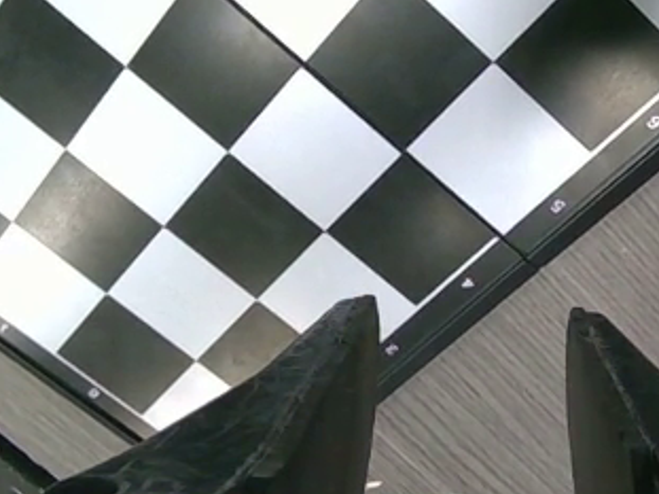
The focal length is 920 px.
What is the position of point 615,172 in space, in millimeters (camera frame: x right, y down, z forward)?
(68, -18, 211)

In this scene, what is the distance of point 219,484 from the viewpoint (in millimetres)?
80

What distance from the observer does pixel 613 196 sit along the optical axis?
0.214m

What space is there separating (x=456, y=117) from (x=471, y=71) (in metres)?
0.012

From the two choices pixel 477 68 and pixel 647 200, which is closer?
pixel 477 68

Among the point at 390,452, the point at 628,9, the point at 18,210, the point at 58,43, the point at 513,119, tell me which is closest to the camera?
the point at 628,9

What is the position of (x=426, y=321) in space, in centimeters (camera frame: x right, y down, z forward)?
(2.7, 2.0, 24.8)

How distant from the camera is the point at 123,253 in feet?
0.868

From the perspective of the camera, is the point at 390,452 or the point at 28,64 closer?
the point at 28,64

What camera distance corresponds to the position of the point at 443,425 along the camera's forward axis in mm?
286

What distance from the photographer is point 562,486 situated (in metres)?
0.286

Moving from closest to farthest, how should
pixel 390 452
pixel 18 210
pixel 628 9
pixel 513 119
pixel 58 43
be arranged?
1. pixel 628 9
2. pixel 513 119
3. pixel 58 43
4. pixel 18 210
5. pixel 390 452

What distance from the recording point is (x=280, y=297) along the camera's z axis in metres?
0.257

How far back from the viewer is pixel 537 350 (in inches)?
10.35

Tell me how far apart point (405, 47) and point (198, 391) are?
0.419 ft

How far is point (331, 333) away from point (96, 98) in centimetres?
13.5

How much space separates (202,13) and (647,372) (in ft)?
0.490

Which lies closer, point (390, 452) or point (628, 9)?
point (628, 9)

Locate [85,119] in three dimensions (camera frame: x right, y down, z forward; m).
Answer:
(-0.061, -0.033, 0.246)

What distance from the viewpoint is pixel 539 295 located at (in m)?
0.253

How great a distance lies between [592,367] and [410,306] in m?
0.138

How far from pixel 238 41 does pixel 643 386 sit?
14.9 cm

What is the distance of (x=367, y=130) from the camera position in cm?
22.4
